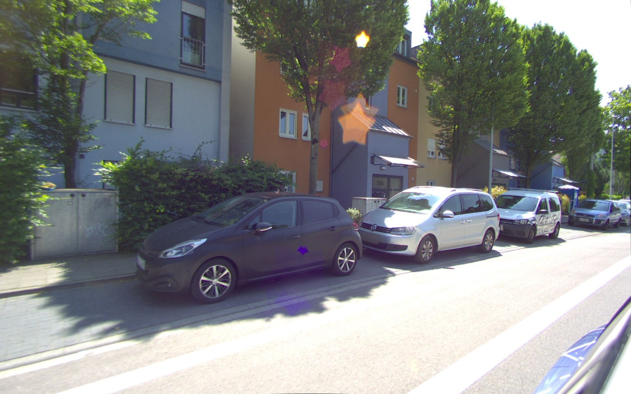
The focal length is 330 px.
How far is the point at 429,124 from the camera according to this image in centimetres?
2106

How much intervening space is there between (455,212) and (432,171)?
14.7m

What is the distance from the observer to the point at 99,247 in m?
6.61

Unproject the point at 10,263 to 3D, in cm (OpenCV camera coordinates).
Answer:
(-516, 116, 560)

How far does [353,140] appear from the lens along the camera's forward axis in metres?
15.0

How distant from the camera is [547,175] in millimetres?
28050

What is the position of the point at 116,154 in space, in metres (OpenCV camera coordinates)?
(-6.06, -1.17, 10.14)

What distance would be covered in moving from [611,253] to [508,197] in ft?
14.8

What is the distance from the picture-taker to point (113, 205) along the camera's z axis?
673 centimetres

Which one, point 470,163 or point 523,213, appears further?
point 470,163

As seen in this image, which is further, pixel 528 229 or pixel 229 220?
pixel 528 229

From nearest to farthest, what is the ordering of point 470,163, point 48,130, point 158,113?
point 48,130, point 158,113, point 470,163

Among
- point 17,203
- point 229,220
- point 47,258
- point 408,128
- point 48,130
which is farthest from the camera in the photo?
point 408,128

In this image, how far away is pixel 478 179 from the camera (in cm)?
2162

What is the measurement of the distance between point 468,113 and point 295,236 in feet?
50.6

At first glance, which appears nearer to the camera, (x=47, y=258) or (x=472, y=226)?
(x=47, y=258)

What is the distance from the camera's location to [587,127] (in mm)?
22410

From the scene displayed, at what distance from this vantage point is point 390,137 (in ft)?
49.7

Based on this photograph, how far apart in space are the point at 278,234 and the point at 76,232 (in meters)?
4.29

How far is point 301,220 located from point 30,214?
482cm

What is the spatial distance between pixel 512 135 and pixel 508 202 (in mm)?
16342

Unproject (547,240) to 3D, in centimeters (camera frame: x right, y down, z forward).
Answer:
(869, 166, 1202)

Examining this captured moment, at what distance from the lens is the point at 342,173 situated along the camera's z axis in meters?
15.7
